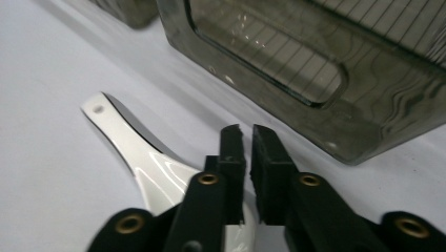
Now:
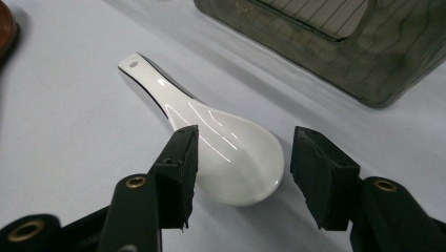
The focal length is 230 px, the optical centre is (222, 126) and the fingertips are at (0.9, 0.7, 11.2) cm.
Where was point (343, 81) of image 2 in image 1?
[317, 137]
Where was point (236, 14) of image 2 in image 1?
[211, 59]
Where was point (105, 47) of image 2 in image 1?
[67, 83]
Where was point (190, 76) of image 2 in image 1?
[161, 121]
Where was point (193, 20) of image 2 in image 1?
[166, 57]
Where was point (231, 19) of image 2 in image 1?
[206, 62]
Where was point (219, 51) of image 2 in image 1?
[193, 95]
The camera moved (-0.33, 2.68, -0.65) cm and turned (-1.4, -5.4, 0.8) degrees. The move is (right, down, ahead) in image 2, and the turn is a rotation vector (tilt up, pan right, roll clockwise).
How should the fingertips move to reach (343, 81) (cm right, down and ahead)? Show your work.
In image 1: (317, 137)
Lens distortion: small
Without the rotation = (317, 137) rotated by (1.4, 5.4, -0.8) degrees = (344, 130)
Disparity in y = 130 - 81 = 49 px
Pixels from centre = 130 - 126 = 4 px
Depth = (focal length * move down - pixels from centre * move ahead) / disparity = (230 * 2.68 - 4 * (-0.65)) / 49 = (616.4 - (-2.6)) / 49 = 619 / 49 = 12.6 cm
Right of the camera = (x - centre x) * depth / focal length = (343 - 222) * 12.6 / 230 = 6.6 cm
Down from the camera = (y - centre y) * depth / focal length = (81 - 126) * 12.6 / 230 = -2.5 cm
Offset = (right, down, depth) - fingertips = (6.6, -2.5, 12.6) - (0.9, 0.7, 11.2) = (5.7, -3.2, 1.4) cm
Would the fingertips close on that exact spot? no
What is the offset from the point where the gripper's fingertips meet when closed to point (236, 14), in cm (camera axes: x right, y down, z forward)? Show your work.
In image 1: (211, 59)
Lens distortion: small
Without the rotation = (211, 59) rotated by (1.4, 5.4, -0.8) degrees = (232, 53)
Disparity in y = 53 - 14 = 39 px
Pixels from centre = 53 - 126 = -73 px
Depth = (focal length * move down - pixels from centre * move ahead) / disparity = (230 * 2.68 - (-73) * (-0.65)) / 39 = (616.4 - 47.45) / 39 = 568.95 / 39 = 14.6 cm
Right of the camera = (x - centre x) * depth / focal length = (236 - 222) * 14.6 / 230 = 0.9 cm
Down from the camera = (y - centre y) * depth / focal length = (14 - 126) * 14.6 / 230 = -7.1 cm
Offset = (right, down, depth) - fingertips = (0.9, -7.1, 14.6) - (0.9, 0.7, 11.2) = (0.0, -7.8, 3.4) cm
Would the fingertips close on that exact spot? no
